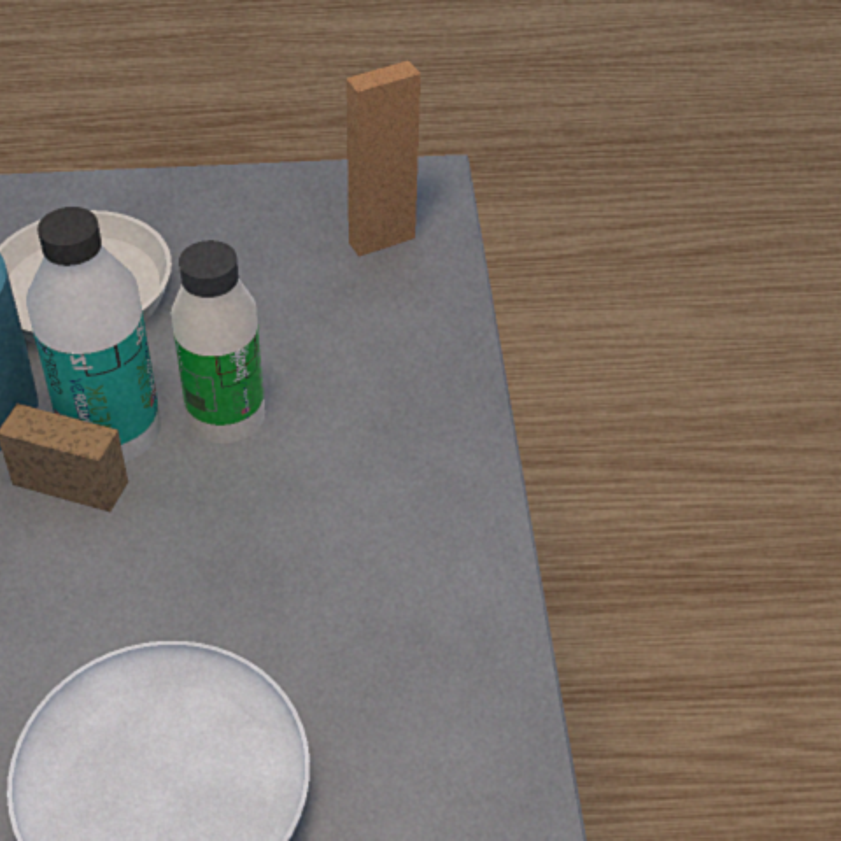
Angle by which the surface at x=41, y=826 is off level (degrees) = 27
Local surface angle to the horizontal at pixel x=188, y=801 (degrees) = 0
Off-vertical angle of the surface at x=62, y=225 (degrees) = 90
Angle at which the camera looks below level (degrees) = 47
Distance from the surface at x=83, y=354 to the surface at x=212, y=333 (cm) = 7
